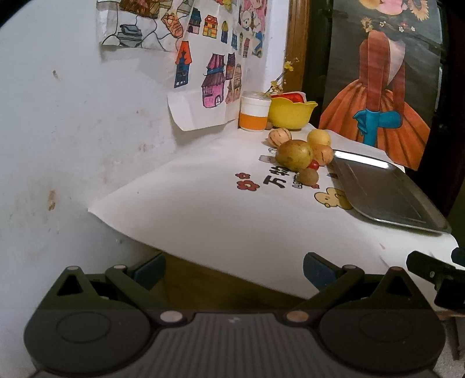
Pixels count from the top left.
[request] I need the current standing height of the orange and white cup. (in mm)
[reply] about 94mm
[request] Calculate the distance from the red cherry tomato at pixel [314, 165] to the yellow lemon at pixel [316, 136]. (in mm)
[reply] about 144mm
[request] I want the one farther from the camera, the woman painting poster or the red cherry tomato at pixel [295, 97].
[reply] the woman painting poster
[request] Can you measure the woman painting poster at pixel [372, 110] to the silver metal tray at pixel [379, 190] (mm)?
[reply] about 721mm
